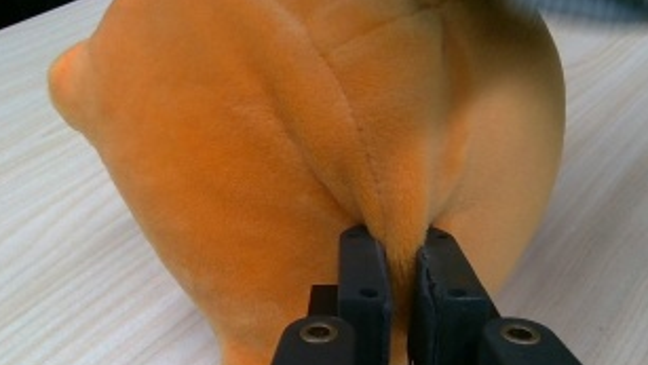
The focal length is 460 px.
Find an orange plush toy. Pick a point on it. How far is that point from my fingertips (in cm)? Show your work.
Where the fingertips would meet: at (396, 266), depth ≈ 11.2 cm
Orange plush toy: at (294, 112), depth ≈ 9.1 cm
Ahead = object depth - fingertip depth = 9.1 - 11.2 = -2.1 cm
Right of the fingertips ≈ -2.2 cm
Down from the fingertips ≈ -3.2 cm
Straight-line distance = sqrt(ahead^2 + right^2 + down^2) = sqrt((-2.1)^2 + (-2.2)^2 + (-3.2)^2) = 4.4 cm
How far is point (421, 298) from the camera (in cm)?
8.5
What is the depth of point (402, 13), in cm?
8.7
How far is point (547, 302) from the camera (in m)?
0.157
